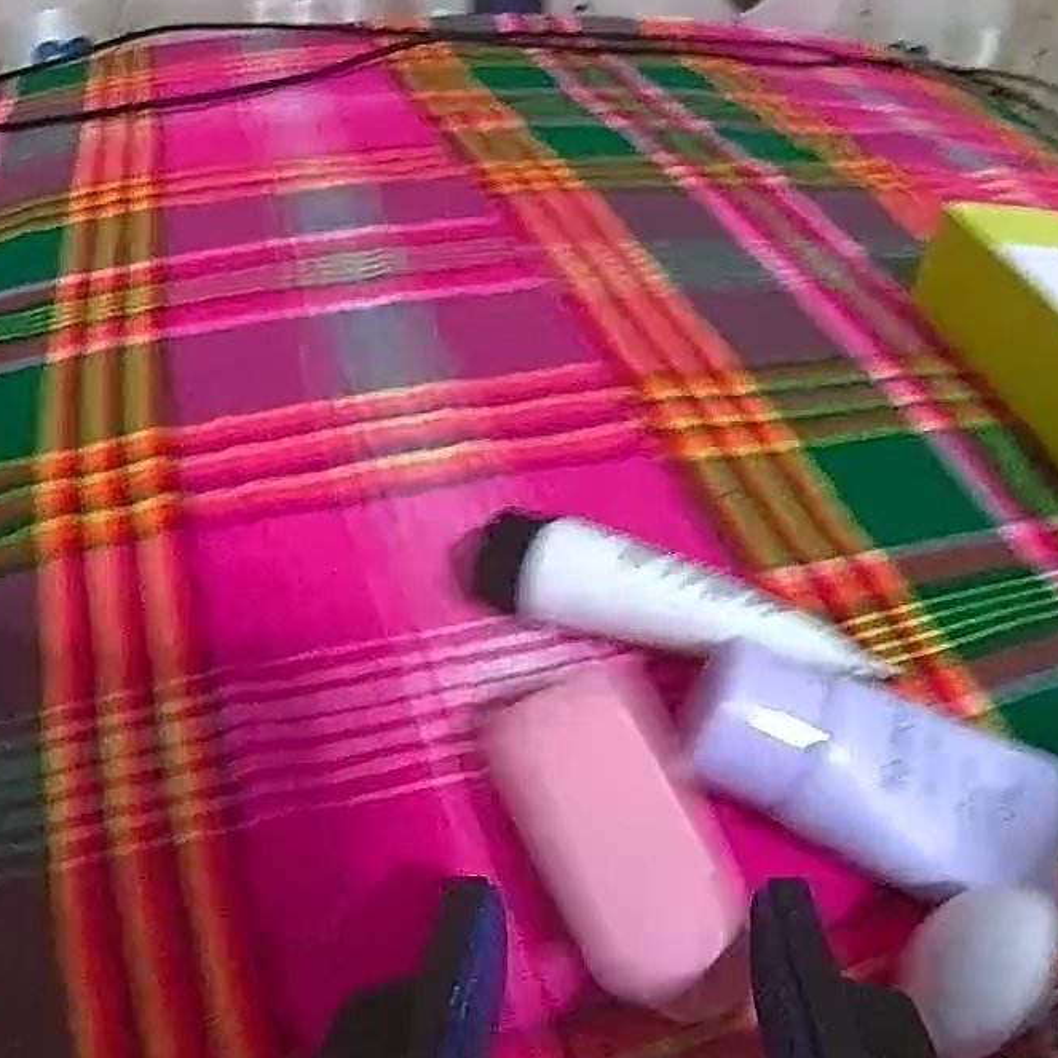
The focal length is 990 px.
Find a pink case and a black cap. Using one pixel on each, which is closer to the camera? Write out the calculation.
Pink case: at (639, 875), depth ≈ 12.7 cm
Black cap: at (497, 557), depth ≈ 16.1 cm
Depths: 12.7 < 16.1
Closer to the camera: pink case
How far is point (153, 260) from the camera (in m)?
0.231
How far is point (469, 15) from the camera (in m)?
0.423
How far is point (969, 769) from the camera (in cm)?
15.0
